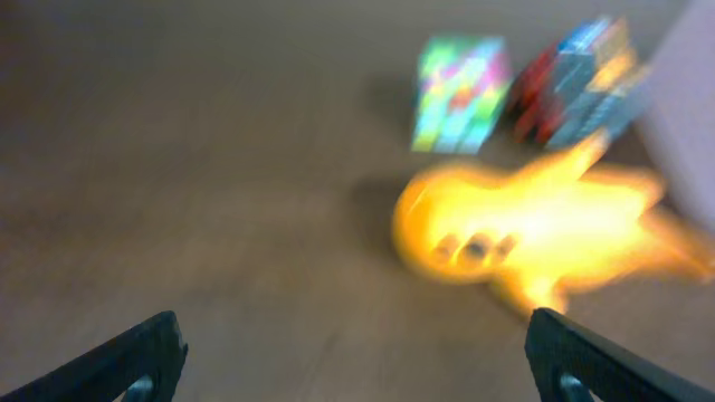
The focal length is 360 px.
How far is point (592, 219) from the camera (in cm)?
18.5
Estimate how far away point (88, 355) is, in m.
0.069
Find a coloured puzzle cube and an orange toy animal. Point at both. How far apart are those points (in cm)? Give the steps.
Coloured puzzle cube: at (465, 73), depth ≈ 26.6 cm
Orange toy animal: at (544, 230), depth ≈ 18.5 cm
Difference in the image plane ≈ 11.1 cm
Depth difference = 26.6 − 18.5 = 8.1 cm
Distance = √(difference in the image plane² + depth difference²) = √(11.1² + 8.1²) = 13.7 cm
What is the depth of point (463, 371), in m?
0.195
